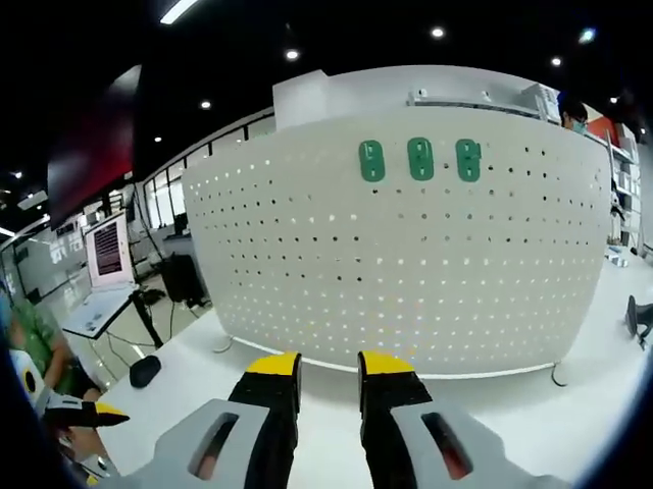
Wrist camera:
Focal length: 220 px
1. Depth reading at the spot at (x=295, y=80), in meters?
Depth: 2.10 m.
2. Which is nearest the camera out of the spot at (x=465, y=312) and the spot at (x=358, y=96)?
Going with the spot at (x=465, y=312).
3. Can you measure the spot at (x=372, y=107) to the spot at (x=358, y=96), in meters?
0.25 m or so.
